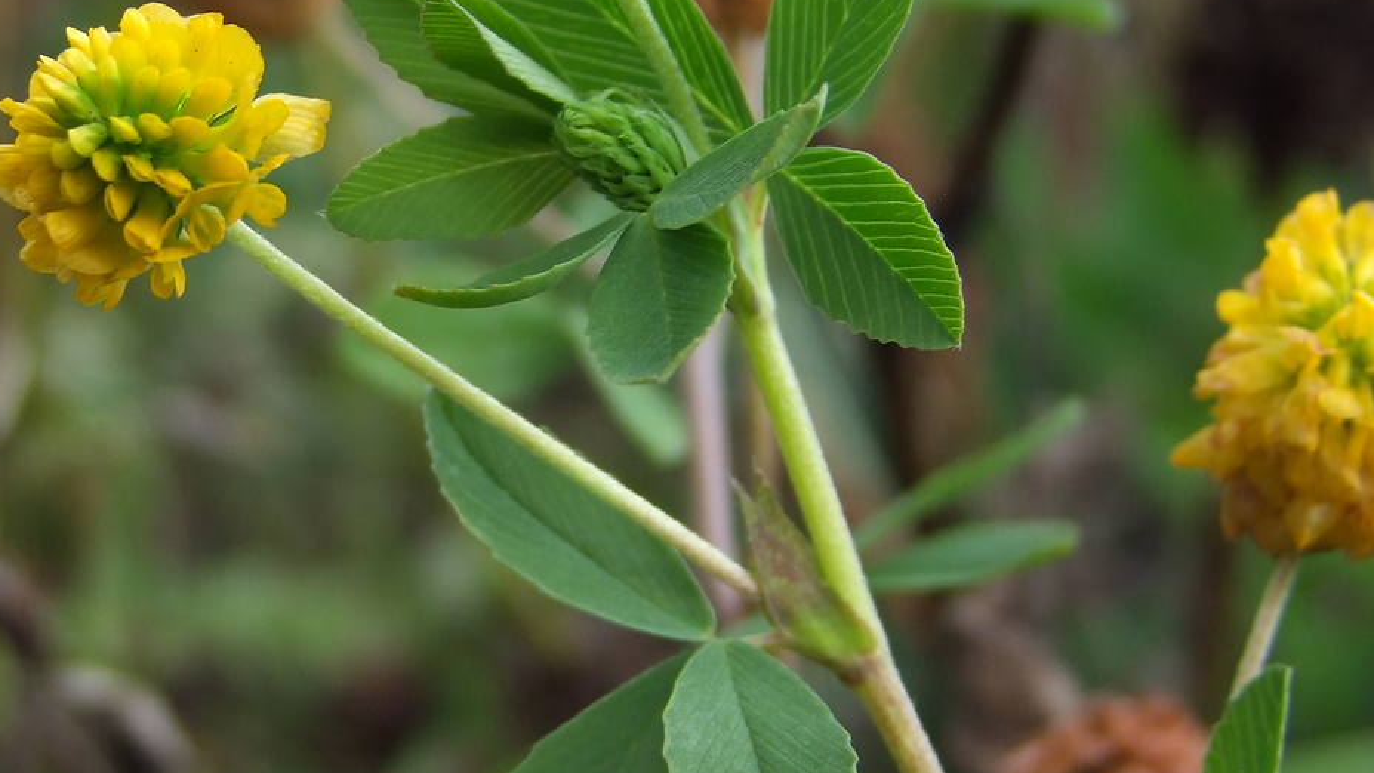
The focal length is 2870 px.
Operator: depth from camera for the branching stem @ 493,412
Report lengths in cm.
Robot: The branching stem @ 493,412 sits about 12.9 cm away.
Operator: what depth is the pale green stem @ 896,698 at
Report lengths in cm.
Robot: Roughly 13.3 cm from the viewpoint.
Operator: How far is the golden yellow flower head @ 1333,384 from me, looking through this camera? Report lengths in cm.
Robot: I'd estimate 13.9 cm.
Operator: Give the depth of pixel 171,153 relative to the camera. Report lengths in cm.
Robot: Approximately 12.7 cm.
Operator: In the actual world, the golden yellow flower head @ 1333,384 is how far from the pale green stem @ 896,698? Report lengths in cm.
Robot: About 2.7 cm, straight-line.
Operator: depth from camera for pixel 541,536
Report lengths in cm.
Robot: Approximately 14.9 cm.
